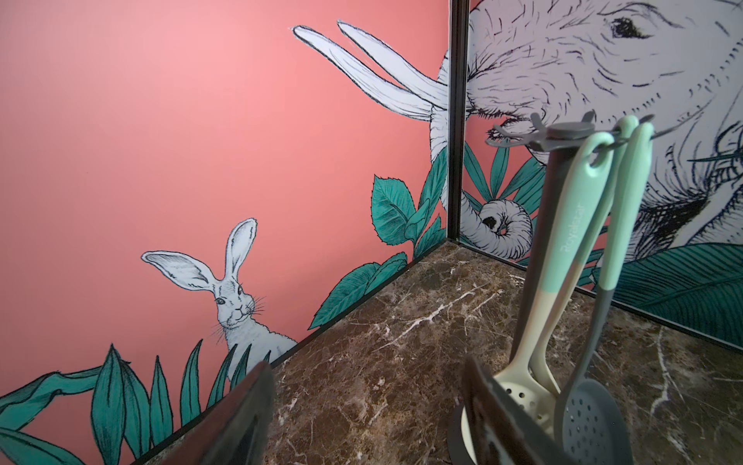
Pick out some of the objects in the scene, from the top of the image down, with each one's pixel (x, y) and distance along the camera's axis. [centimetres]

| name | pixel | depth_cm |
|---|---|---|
| cream slotted spoon | [578, 202] | 16.2 |
| gray slotted spoon | [590, 426] | 26.0 |

